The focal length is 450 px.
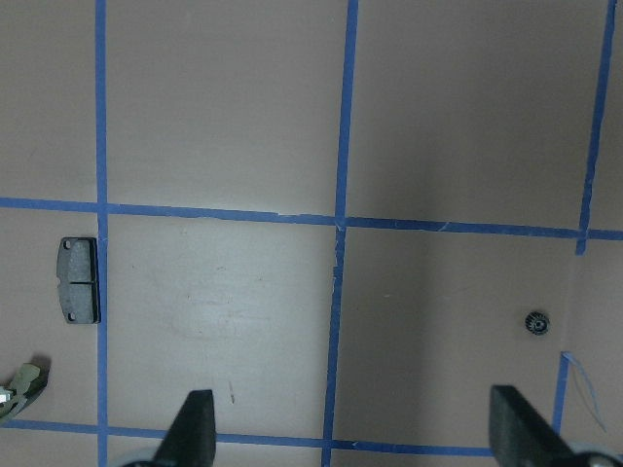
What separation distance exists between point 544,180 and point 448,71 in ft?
0.47

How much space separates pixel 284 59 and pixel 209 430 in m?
0.37

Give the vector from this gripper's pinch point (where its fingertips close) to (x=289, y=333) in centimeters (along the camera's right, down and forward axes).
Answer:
(-3.8, 4.4, 30.7)

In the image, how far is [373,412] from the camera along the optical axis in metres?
0.48

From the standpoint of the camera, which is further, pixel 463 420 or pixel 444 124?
pixel 463 420

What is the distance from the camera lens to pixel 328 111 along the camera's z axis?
43.8 cm

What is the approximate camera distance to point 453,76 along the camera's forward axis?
433 millimetres

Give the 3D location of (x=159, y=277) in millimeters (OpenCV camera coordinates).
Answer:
(-158, 43, 460)

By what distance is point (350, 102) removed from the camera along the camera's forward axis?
437 mm

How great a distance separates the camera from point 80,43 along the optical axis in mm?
432

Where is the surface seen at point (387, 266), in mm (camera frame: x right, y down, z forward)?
(75, 31, 457)

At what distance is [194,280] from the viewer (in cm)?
46.1

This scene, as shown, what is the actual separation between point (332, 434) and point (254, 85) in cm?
36.8

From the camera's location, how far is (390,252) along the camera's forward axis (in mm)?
455

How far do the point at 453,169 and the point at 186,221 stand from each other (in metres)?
0.27

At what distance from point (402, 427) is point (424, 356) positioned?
8.2 centimetres

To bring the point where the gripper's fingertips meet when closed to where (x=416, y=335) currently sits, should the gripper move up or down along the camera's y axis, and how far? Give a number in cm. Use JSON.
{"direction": "down", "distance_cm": 4.6}

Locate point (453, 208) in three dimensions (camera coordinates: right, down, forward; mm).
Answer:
(138, -27, 449)

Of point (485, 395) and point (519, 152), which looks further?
point (485, 395)

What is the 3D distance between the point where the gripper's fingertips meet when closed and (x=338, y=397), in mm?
335

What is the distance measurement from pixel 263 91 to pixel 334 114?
0.07 m

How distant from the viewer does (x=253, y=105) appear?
0.44 metres

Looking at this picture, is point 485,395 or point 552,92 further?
point 485,395

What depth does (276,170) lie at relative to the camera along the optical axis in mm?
446

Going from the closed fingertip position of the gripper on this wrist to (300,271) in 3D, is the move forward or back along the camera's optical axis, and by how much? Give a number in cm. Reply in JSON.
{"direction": "forward", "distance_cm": 29.8}
